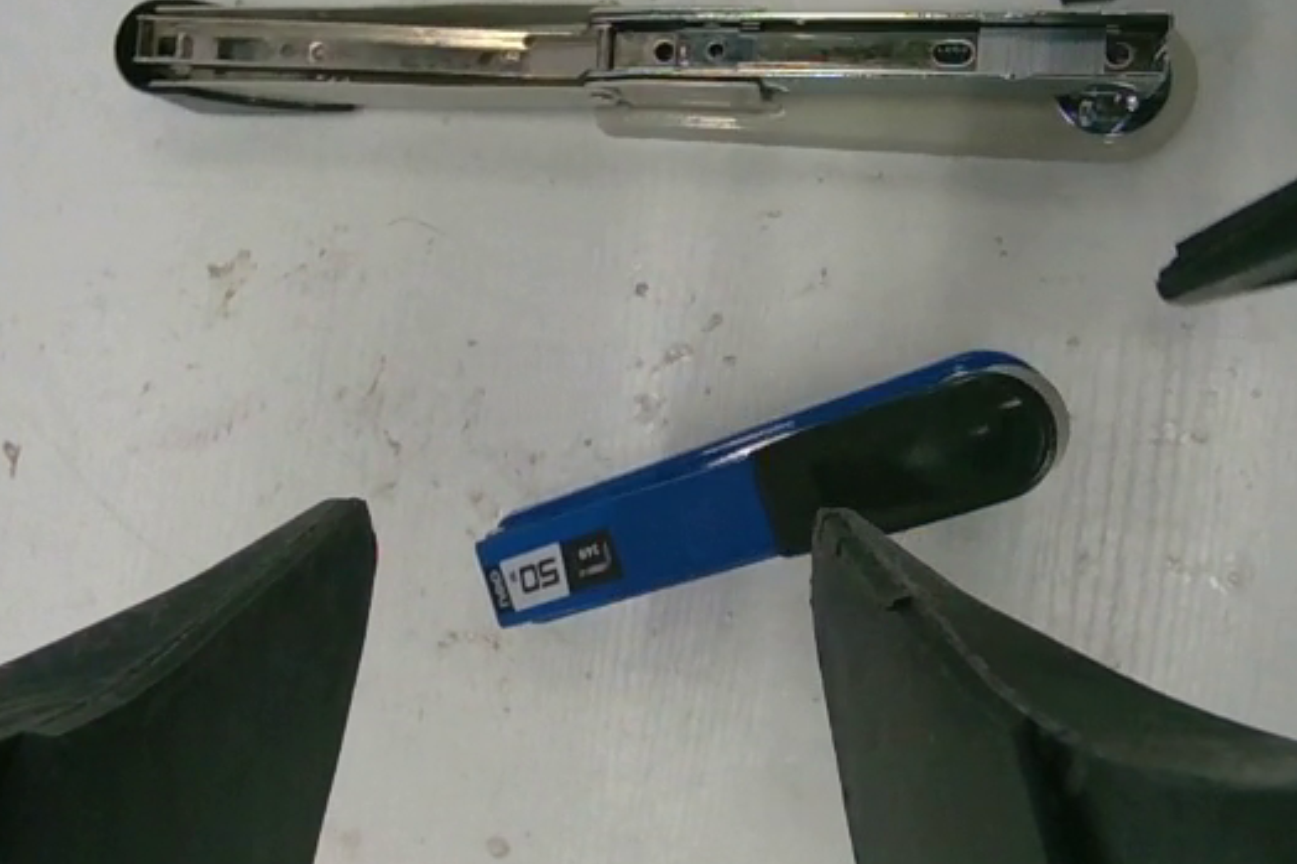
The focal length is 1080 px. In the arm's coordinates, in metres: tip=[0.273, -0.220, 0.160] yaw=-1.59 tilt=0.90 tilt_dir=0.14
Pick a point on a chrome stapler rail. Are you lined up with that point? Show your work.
Chrome stapler rail: pixel (644, 53)
Where the gripper would land, going straight down: (692, 477)
Error right in the image ≈ -0.016 m
Error up in the image ≈ 0.107 m
Image right, in the arm's axes = (cos(yaw), sin(yaw)) = (cos(-1.59), sin(-1.59)) = (-0.019, -1.000)
Image up, in the arm's axes = (-sin(yaw), cos(yaw)) = (1.000, -0.019)
Move = error right × image right + error up × image up = -0.016 × (-0.019, -1.000) + 0.107 × (1.000, -0.019) = (0.107, 0.014) m
Goal = tip + move = (0.273, -0.220) + (0.107, 0.014) = (0.380, -0.206) m
Distance to move = √(0.107² + 0.014²) = 0.108 m
Lined up (within 0.02 m)? 0.108 ≥ 0.02, so no
